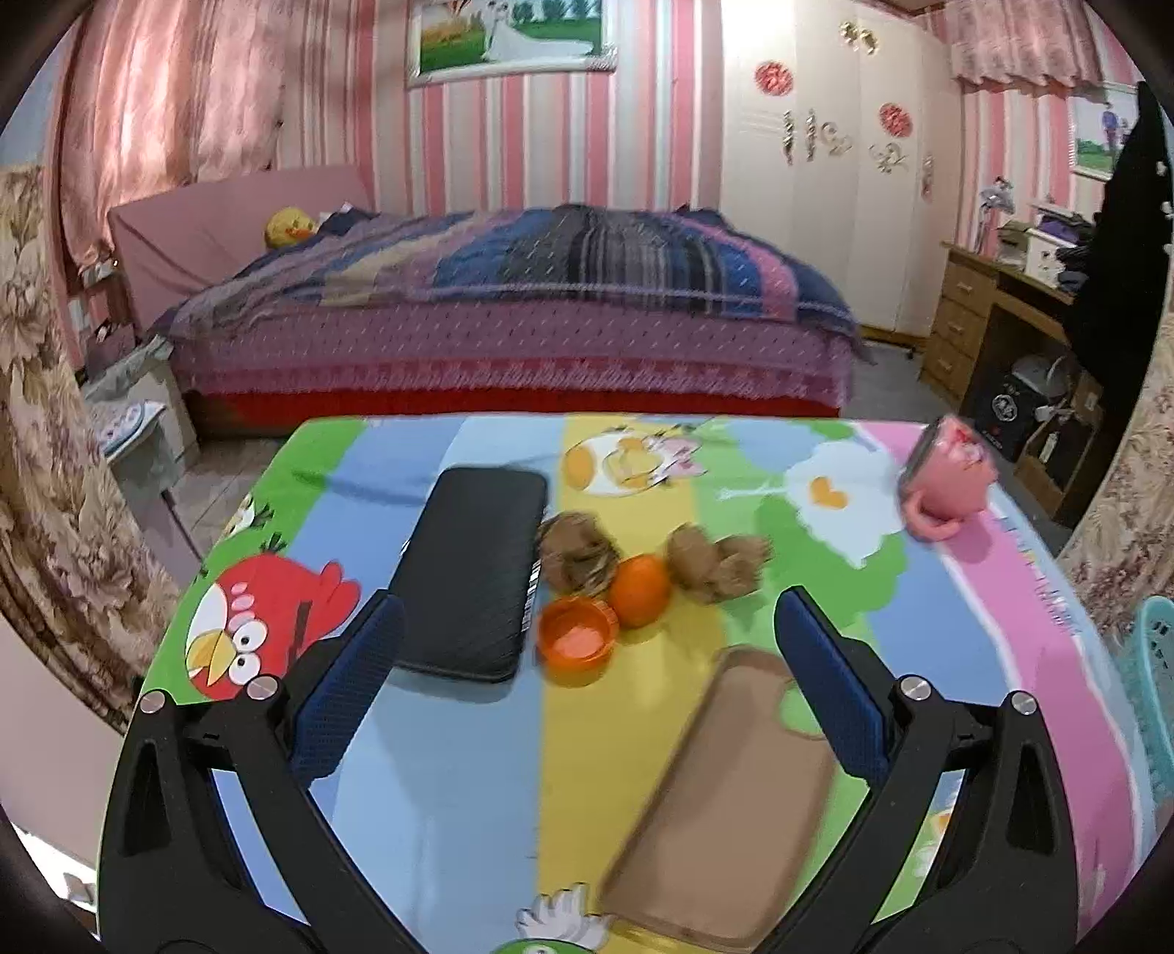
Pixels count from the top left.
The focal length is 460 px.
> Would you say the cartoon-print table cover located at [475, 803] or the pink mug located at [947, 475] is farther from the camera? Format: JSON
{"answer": "pink mug"}
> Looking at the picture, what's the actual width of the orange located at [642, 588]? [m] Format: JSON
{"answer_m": 0.03}
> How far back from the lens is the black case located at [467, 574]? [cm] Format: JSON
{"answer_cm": 24}
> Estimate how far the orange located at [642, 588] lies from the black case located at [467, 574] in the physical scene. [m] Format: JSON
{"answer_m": 0.10}
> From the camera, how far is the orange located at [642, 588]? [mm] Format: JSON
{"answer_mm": 229}
